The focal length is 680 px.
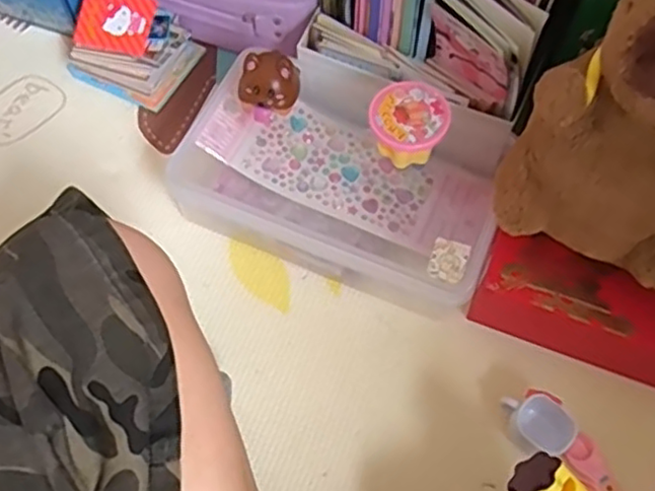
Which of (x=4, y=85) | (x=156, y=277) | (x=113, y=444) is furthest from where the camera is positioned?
(x=4, y=85)

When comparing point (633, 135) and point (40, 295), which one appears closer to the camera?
point (40, 295)

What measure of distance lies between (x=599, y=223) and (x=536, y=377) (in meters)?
0.163

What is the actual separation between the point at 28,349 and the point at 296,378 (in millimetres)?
258

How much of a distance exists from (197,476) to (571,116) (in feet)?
1.090

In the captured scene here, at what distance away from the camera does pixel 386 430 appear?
56.9 cm

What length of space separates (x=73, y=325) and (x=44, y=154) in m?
0.360

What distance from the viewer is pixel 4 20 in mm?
768

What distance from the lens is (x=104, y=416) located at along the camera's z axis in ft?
1.221

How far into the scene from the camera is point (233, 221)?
0.620m

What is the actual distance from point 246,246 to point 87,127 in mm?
217

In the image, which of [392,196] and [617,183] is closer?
[617,183]

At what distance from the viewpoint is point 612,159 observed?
468 millimetres

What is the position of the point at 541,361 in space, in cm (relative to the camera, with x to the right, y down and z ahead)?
(19.2, 10.4, 60.5)

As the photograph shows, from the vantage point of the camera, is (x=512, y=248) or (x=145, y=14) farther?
(x=145, y=14)

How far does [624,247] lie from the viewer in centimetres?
50.1

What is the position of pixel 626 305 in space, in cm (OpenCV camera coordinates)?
(23.8, 4.8, 54.0)

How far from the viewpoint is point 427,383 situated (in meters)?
0.586

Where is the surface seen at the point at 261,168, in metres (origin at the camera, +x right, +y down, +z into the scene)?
(-0.063, -0.073, 0.644)

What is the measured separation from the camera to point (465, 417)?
57.4 cm

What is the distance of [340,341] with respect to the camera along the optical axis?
1.967ft

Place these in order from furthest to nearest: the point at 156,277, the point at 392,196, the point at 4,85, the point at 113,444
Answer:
the point at 4,85 > the point at 392,196 > the point at 156,277 > the point at 113,444

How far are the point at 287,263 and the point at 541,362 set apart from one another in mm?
246
